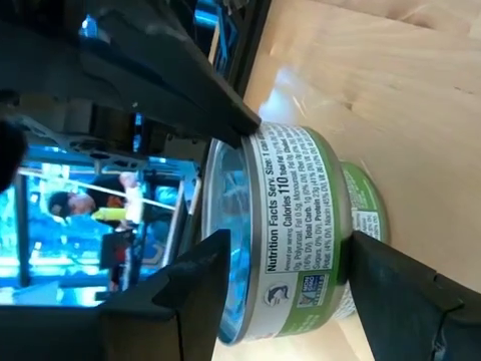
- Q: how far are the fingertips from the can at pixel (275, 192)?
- 0.9 inches.
